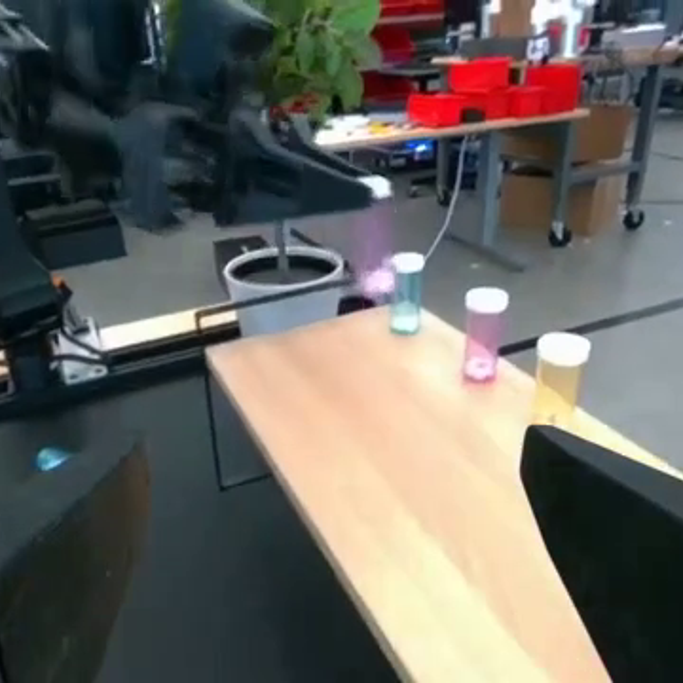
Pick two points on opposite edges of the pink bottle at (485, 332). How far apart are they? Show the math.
True span: about 6.7 cm
Edge pixels: (484, 382), (486, 287)
Span in the image = sqrt((486 - 484)^2 + (382 - 287)^2) = 95 px
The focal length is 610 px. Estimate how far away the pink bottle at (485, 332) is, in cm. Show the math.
Depth = focal length * true span / span in the image = 610 * 6.7 / 95 = 43.0 cm
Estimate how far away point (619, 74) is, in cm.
330.8
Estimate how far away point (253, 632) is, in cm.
43.3
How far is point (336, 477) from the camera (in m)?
0.35
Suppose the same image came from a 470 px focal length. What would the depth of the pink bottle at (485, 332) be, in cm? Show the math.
Depth = focal length * true span / span in the image = 470 * 6.7 / 95 = 33.1 cm
